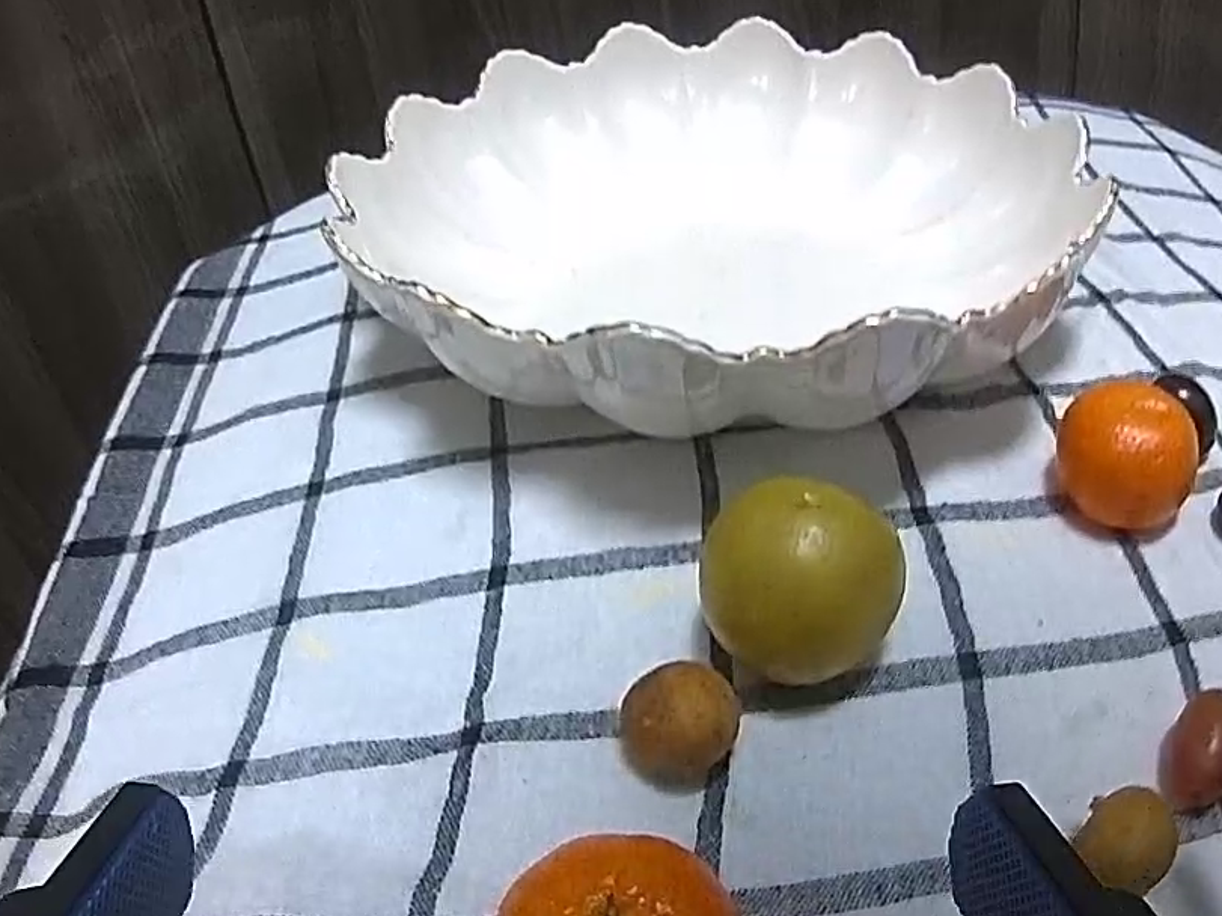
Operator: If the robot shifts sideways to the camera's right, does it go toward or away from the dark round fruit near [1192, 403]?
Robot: toward
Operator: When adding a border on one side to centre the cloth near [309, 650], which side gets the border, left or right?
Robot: left
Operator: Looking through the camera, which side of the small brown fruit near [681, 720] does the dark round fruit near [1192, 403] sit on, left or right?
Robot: right
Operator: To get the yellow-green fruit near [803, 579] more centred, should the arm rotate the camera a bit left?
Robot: no
